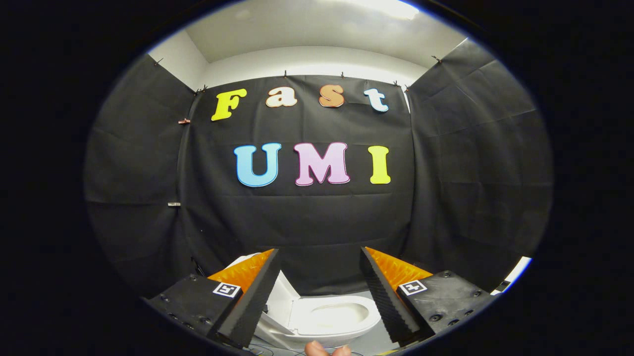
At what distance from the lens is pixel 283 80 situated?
106.5cm

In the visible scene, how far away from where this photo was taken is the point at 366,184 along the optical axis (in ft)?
3.500

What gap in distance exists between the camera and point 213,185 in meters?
0.905

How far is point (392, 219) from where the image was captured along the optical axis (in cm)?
108.8

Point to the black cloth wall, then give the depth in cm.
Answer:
(307, 218), 98.3 cm

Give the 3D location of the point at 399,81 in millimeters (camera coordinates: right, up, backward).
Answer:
(821, 1241, -1220)

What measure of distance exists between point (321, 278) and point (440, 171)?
122.7cm

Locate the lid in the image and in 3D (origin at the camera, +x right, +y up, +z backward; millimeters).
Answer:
(277, 297), at (-187, -548, -504)

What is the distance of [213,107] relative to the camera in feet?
3.143

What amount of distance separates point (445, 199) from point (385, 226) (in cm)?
49.5

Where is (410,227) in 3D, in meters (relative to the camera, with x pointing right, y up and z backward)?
(0.714, -0.391, -1.116)

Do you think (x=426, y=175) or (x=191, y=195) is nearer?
(x=191, y=195)

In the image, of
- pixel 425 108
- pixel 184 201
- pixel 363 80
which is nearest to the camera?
pixel 184 201

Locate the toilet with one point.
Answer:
(329,317)

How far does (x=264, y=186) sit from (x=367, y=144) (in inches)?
30.62

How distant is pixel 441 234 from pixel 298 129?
1321mm

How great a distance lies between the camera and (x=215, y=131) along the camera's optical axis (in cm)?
95.1

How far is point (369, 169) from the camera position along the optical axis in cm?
108.2

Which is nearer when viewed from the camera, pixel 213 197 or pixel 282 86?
pixel 213 197

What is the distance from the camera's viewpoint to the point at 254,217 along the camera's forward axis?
3.070 feet
